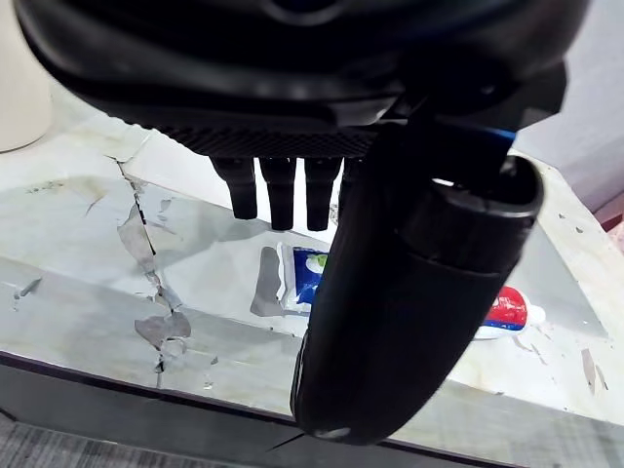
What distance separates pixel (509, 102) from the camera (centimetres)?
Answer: ~4.9 cm
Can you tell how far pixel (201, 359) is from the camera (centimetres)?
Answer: ~19.3 cm
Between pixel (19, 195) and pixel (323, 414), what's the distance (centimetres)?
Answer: ~20.8 cm
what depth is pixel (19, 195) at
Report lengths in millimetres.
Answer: ~167 mm
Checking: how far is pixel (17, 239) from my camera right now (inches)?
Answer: ~6.1 in
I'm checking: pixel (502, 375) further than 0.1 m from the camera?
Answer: yes
